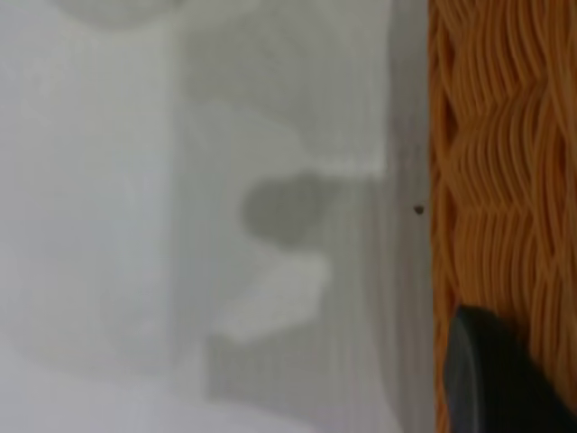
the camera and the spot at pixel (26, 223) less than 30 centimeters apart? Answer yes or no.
yes
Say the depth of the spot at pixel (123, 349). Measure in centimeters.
approximately 23.7 centimeters
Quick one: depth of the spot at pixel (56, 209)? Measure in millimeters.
approximately 241 millimeters
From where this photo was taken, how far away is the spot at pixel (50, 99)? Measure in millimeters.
approximately 241 millimeters
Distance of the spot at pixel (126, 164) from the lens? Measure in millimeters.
approximately 239 millimeters
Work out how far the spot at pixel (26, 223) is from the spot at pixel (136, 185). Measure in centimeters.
approximately 5.1 centimeters
